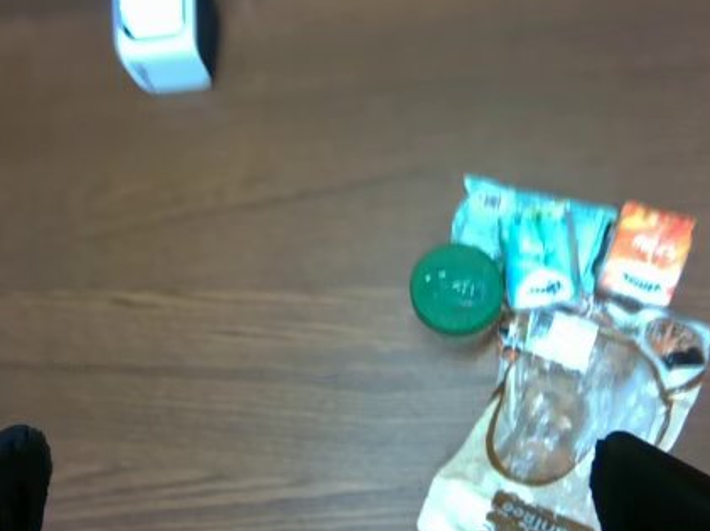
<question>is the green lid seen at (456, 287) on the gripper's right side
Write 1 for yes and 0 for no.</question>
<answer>1</answer>
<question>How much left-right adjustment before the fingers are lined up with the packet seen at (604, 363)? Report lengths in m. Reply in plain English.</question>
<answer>The lateral shift required before the jaws line up with the packet seen at (604, 363) is 0.201 meters to the right.</answer>
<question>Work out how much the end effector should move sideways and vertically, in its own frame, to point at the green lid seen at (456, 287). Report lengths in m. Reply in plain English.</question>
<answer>To center the green lid seen at (456, 287) on the tool axis, the gripper moves 0.086 meters to the right and 0.109 meters down.</answer>
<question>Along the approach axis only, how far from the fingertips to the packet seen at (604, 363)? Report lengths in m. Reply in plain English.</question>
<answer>Looking down the gripper's axis, the fingertips are behind the packet seen at (604, 363) by 0.266 meters.</answer>
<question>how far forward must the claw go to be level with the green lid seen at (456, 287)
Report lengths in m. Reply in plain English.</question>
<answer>Along the gripper's pointing direction, the green lid seen at (456, 287) lies ahead of the fingertips by 0.274 meters.</answer>
